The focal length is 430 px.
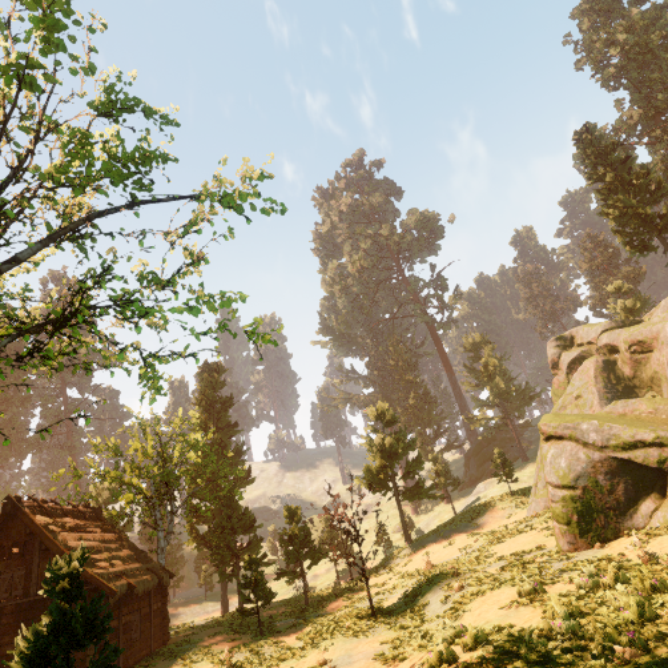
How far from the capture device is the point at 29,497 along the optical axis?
19859 millimetres

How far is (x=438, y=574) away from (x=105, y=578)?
14661 millimetres

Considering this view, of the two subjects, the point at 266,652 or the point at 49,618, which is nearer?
the point at 49,618

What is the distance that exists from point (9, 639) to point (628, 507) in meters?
24.5

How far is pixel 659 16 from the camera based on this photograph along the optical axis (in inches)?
1786

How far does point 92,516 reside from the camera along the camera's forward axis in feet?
79.8

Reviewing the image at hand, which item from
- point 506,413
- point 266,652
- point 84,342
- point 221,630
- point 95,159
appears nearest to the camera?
point 95,159

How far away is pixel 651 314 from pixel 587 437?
19.6 m

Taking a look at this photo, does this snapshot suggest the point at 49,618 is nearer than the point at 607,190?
Yes

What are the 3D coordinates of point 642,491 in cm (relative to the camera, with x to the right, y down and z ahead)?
(1094, 565, 1557)

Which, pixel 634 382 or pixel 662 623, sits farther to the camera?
pixel 634 382

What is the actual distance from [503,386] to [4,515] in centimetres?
4598

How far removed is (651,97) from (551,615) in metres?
60.1

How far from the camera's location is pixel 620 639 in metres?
6.99

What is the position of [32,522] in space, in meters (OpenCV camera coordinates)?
(-13.49, 8.43, 18.26)

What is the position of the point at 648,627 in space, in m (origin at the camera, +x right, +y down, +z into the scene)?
(5.63, 5.29, 7.80)

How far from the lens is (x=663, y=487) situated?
15.4 m

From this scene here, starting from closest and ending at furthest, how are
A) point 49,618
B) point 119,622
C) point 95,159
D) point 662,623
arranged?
point 49,618
point 662,623
point 95,159
point 119,622

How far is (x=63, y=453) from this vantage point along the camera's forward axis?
6051 centimetres

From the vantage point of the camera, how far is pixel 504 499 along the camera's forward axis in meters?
31.9

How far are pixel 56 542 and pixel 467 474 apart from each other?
2102 inches

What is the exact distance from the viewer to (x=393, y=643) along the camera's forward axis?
529 inches

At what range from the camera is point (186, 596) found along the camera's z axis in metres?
50.8
